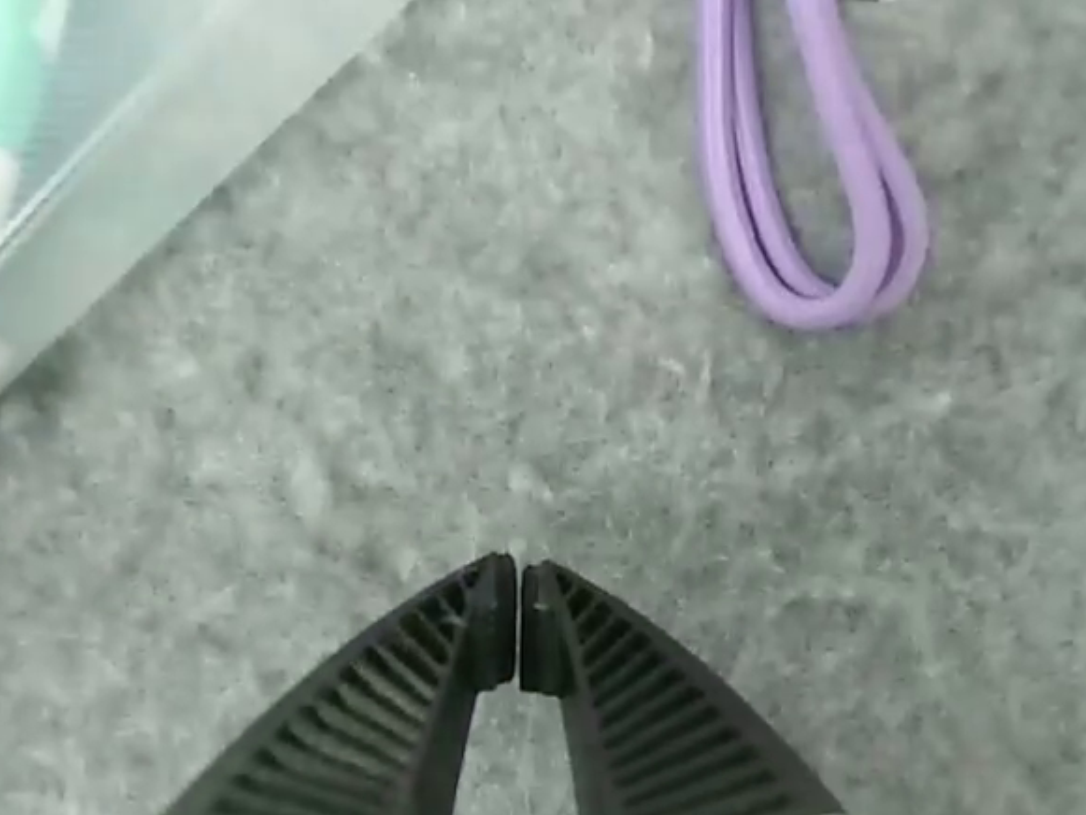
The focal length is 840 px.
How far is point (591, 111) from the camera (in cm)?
14.1
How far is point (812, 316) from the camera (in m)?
0.13
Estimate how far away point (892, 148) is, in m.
0.14
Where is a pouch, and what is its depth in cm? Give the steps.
Location: (159, 107)
Opposite edges: (54, 60), (193, 206)
Size in the image = √((193 - 54)² + (206 - 60)²) = 202 px
Actual size ≈ 3.6 cm
Distance from the camera = focal length × actual size / size in the image = 840 × 3.6 / 202 = 15.0 cm
